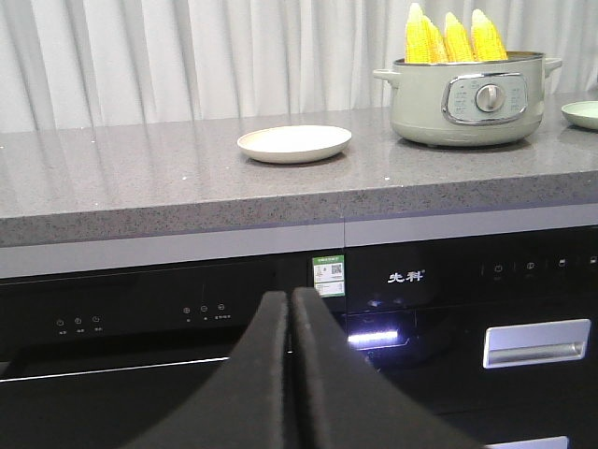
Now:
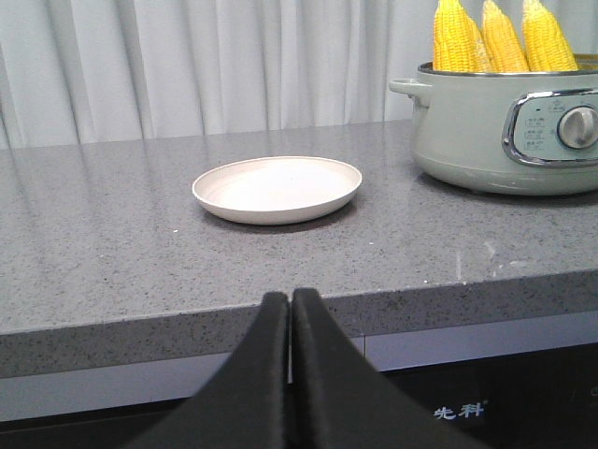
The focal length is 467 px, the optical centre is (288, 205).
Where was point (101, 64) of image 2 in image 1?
[164, 62]
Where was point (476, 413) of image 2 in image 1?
[417, 279]
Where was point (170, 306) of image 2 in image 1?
[230, 196]
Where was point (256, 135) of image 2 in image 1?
[280, 117]
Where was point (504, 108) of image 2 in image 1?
[443, 86]
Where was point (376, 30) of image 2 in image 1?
[375, 35]
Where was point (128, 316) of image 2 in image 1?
[207, 200]
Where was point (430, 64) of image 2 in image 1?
[403, 59]
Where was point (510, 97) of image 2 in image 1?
[447, 79]
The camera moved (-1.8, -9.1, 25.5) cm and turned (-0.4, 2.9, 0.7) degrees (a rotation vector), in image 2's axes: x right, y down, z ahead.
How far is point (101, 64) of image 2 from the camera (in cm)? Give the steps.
In image 1: (164, 62)
Lens distortion: small
Corrected for the turn = (164, 62) rotated by (0.4, -2.9, -0.7) degrees = (136, 58)
Shift in x = 136 − 101 = 35 px
Pixels from centre = 136 − 288 = -152 px
Depth = (focal length × move right − pixels from centre × move ahead) ÷ shift = (467 × (-1.8) − (-152) × 25.5) ÷ 35 = (-840.6 − (-3876)) ÷ 35 = 3035.4 ÷ 35 = 86.7 cm
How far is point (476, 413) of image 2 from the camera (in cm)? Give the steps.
In image 1: (417, 279)
Lens distortion: small
Corrected for the turn = (417, 279) rotated by (0.4, -2.9, -0.7) degrees = (393, 273)
Shift in y = 273 − 413 = -140 px
Pixels from centre = 273 − 205 = 68 px
Depth = (focal length × move down − pixels from centre × move ahead) ÷ shift = (467 × (-9.1) − 68 × 25.5) ÷ (-140) = (-4249.7 − 1734) ÷ (-140) = -5983.7 ÷ (-140) = 42.7 cm
